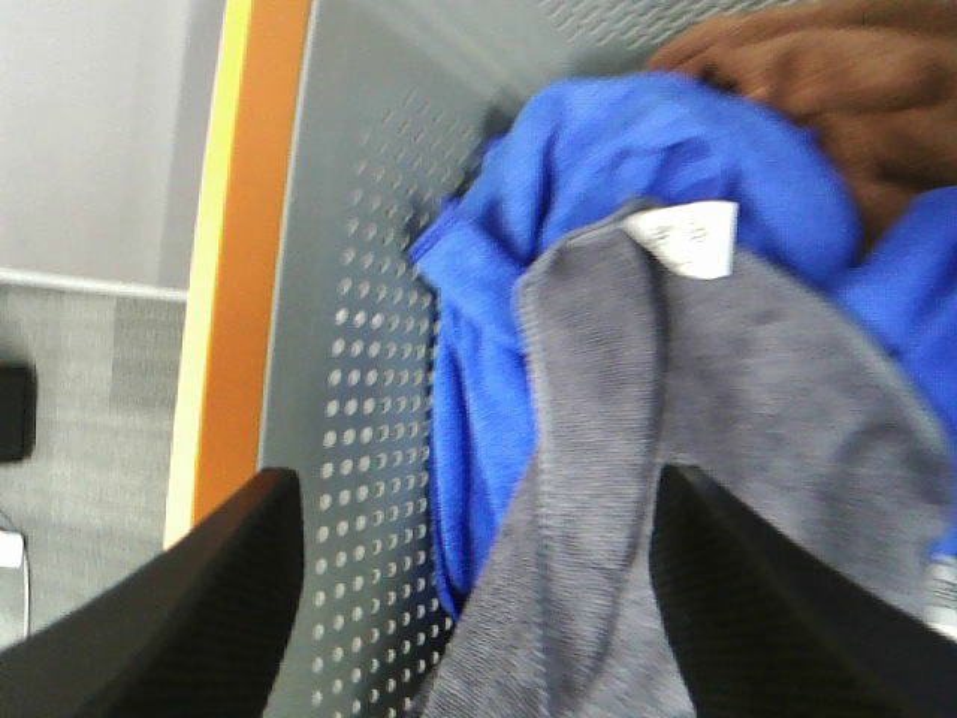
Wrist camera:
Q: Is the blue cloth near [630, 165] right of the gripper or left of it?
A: Right, as far as I can tell.
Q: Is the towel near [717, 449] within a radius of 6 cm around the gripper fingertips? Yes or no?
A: no
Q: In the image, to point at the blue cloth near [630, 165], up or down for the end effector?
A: Up, as the camera sees it.
